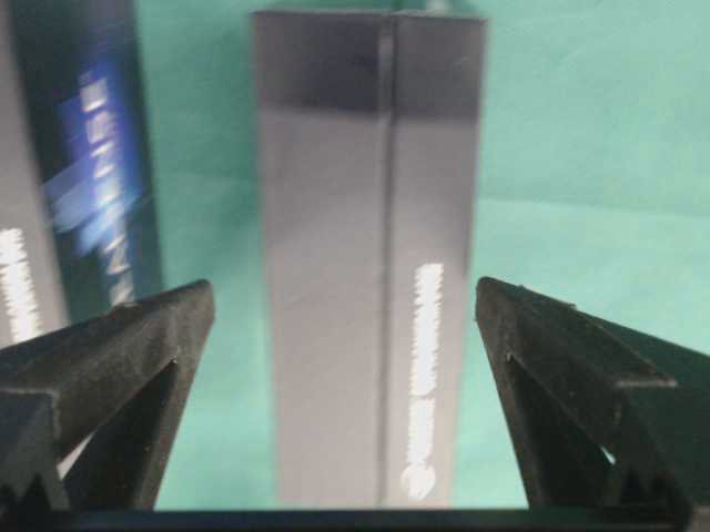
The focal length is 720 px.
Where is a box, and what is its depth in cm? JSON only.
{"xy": [368, 94], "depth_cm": 16.8}
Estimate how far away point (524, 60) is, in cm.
24.6
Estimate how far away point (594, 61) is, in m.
0.244
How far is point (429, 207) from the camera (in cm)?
18.0
